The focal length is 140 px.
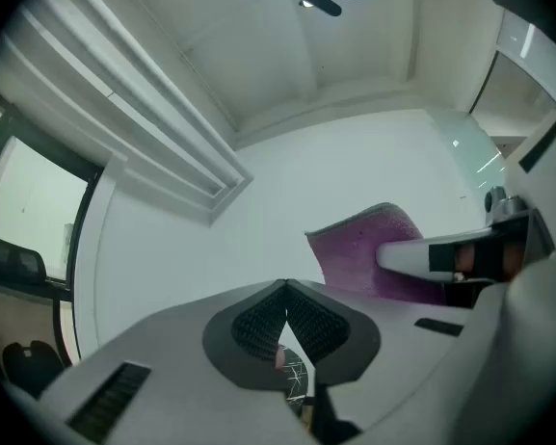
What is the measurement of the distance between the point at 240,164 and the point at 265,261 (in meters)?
0.85

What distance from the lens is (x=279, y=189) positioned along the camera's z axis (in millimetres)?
1259

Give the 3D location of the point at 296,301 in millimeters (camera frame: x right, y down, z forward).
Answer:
(12, 55, 95)

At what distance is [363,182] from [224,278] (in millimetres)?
1423

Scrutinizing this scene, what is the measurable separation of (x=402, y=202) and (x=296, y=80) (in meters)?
1.90

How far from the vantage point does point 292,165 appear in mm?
1278

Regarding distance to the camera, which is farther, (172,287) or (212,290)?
(212,290)

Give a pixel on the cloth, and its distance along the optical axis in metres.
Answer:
(358, 250), 0.147 metres

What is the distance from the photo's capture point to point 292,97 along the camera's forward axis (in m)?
1.70

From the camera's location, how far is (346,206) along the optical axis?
1001 millimetres

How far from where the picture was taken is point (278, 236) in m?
1.16

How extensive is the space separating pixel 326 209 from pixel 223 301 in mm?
1066

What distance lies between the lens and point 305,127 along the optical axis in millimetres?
1362

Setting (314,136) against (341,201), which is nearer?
(341,201)

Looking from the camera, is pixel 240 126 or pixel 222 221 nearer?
pixel 222 221

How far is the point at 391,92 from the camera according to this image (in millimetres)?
1163

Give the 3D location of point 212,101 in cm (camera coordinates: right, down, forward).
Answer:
(-88.5, -156.1, 145.9)

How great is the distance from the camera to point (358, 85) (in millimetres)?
1372
